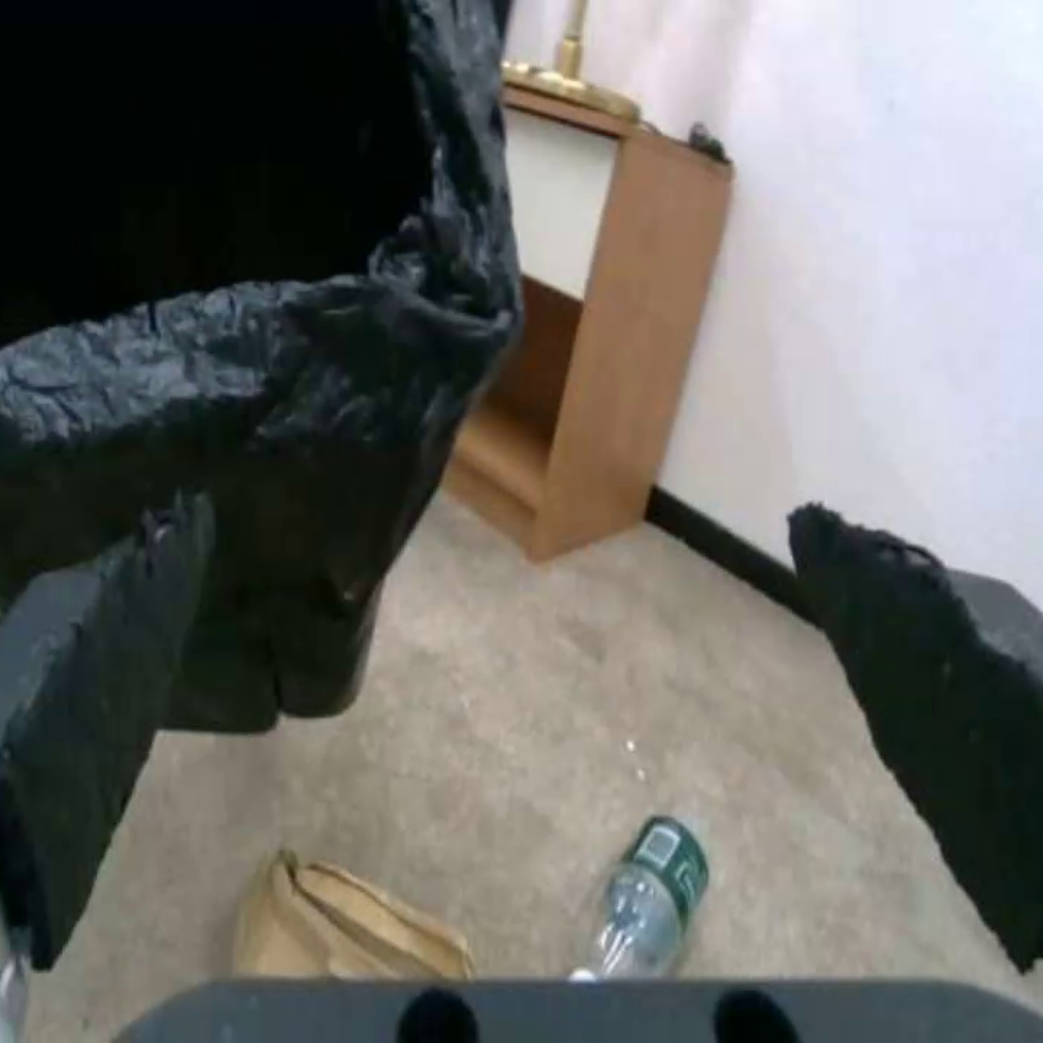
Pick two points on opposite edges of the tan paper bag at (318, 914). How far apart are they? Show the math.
Actual size ≈ 12.7 cm
Edges: (240, 911), (439, 921)
Size in pixels = √((439 - 240)² + (921 - 911)²) = 199 px
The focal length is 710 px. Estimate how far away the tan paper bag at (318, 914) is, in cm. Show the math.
Depth = focal length · actual size / size in pixels = 710 · 12.7 / 199 = 45.3 cm
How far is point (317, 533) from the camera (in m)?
0.205
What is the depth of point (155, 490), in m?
0.182
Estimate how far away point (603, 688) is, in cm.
78.9
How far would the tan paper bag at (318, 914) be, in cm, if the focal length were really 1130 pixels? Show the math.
Depth = focal length · actual size / size in pixels = 1130 · 12.7 / 199 = 72.1 cm
